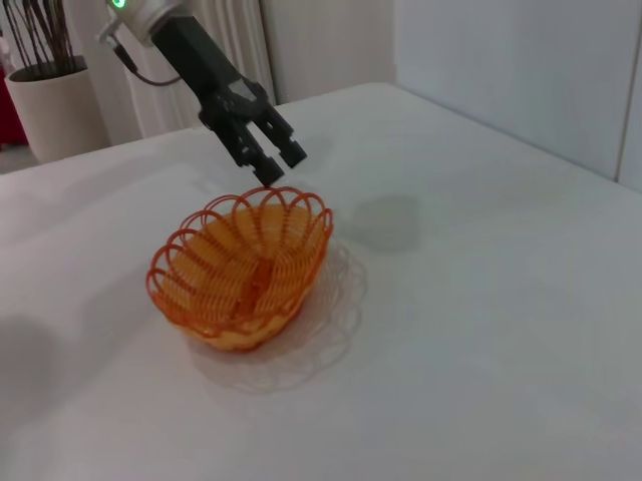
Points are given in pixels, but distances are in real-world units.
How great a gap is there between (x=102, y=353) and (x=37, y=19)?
1.97m

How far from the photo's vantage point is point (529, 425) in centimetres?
32.9

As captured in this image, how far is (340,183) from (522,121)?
20.4 centimetres

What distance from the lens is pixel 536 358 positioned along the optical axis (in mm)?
371

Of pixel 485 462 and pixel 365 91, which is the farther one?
pixel 365 91

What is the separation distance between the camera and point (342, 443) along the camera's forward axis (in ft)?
1.09

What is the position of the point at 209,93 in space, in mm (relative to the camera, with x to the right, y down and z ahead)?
(-88, -110, 454)

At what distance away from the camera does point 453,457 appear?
0.32m

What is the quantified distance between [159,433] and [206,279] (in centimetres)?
13.9

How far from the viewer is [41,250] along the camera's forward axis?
0.56m

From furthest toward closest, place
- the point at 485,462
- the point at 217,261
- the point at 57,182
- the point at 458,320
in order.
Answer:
the point at 57,182
the point at 217,261
the point at 458,320
the point at 485,462

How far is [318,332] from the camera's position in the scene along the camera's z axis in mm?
416

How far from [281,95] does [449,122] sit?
143.7 cm

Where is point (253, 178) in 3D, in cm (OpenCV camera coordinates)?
(-7.9, -6.7, 64.6)

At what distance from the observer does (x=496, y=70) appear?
25.81 inches

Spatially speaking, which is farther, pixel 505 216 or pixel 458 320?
pixel 505 216

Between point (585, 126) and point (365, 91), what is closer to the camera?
point (585, 126)

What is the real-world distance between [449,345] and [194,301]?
186 millimetres

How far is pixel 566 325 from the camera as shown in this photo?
0.39 meters

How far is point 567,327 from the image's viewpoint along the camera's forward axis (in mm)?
392

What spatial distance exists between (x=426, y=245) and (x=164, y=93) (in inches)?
60.70

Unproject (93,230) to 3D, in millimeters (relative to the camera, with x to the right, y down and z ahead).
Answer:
(-223, -10, 585)

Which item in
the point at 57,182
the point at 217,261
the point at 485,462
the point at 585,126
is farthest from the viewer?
the point at 57,182
